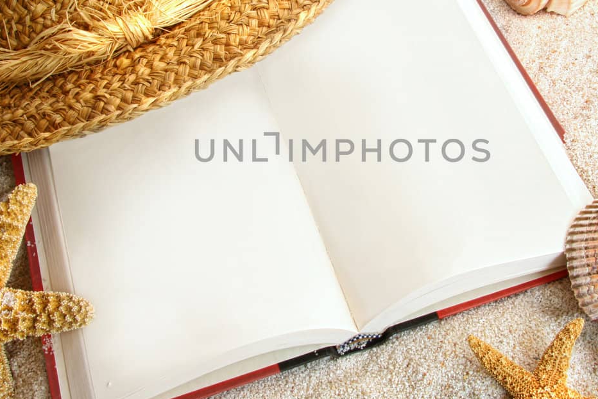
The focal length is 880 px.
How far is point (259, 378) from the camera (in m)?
0.51
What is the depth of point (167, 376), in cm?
47.7
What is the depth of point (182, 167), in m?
0.55
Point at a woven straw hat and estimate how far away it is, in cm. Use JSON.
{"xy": [86, 2], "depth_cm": 48.2}
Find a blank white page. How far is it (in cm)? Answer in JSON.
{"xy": [414, 99], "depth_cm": 56.1}
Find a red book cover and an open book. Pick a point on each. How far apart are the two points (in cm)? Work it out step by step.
Red book cover: at (280, 367), depth ≈ 51.0 cm
Open book: at (300, 207), depth ≈ 53.2 cm
Offset across the image ≈ 9.2 cm
Depth offset = 53.2 - 51.0 = 2.2 cm
Total distance = √(offset across the image² + depth offset²) = √(9.2² + 2.2²) = 9.5 cm
